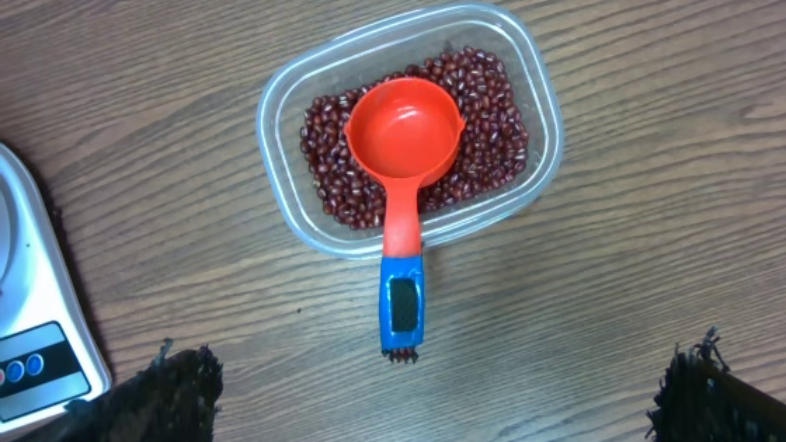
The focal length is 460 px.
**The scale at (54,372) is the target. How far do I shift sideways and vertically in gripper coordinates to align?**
269 mm left, then 160 mm down.

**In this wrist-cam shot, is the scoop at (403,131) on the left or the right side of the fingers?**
Left.

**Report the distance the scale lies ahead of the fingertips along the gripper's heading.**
161 mm.

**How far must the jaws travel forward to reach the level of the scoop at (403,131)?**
197 mm.

